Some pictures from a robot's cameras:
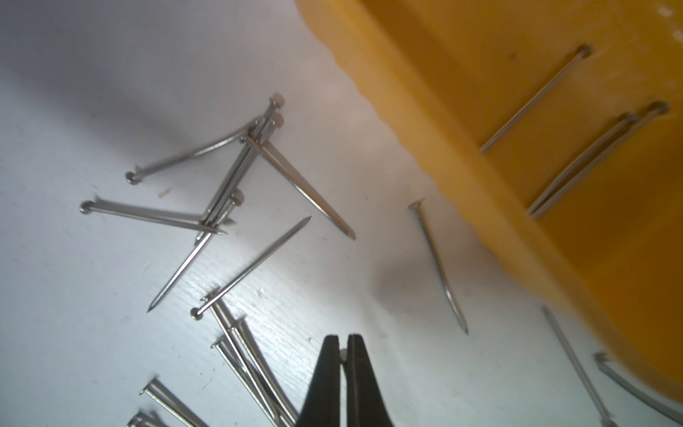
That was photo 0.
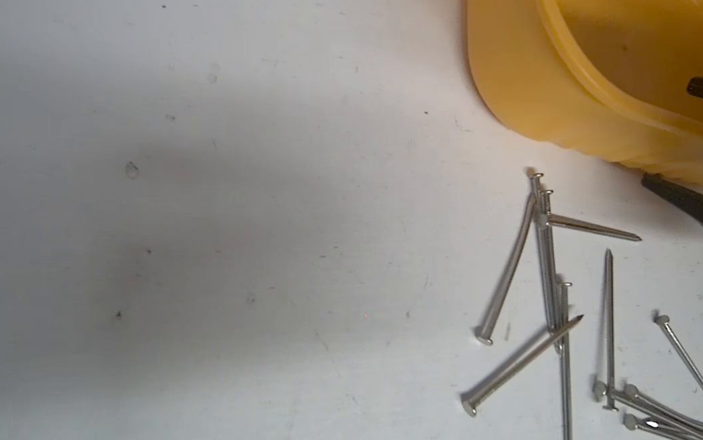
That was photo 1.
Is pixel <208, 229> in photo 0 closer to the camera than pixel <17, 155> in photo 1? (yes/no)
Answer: yes
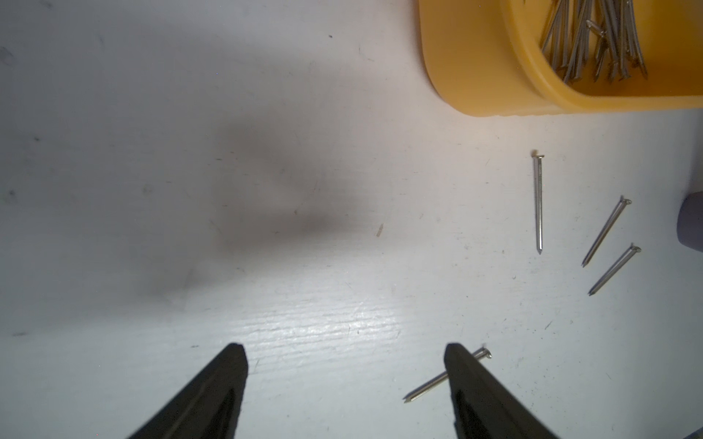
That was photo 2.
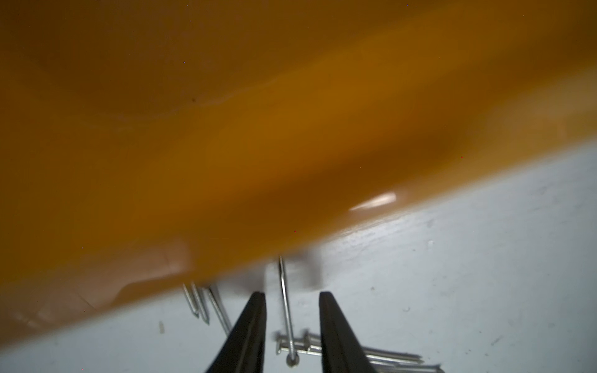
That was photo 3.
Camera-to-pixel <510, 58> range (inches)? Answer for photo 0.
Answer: 4.8 in
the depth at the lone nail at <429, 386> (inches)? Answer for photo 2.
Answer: 7.0 in
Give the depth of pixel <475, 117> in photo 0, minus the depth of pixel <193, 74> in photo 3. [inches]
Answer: 2.2 in
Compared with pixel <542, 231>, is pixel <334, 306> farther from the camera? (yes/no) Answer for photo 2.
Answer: no
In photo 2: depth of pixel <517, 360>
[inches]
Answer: 8.1 in
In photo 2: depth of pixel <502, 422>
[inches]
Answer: 2.4 in
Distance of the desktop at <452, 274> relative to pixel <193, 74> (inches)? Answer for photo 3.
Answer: 5.5 in
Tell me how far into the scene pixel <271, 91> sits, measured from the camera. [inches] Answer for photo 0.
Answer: 4.8 in
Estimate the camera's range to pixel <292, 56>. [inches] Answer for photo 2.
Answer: 4.8 in
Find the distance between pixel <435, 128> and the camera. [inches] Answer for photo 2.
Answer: 6.1 in
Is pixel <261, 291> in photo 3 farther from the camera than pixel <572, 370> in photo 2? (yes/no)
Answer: no
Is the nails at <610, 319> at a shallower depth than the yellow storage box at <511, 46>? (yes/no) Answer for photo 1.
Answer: no
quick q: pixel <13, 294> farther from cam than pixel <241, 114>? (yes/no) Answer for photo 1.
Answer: no
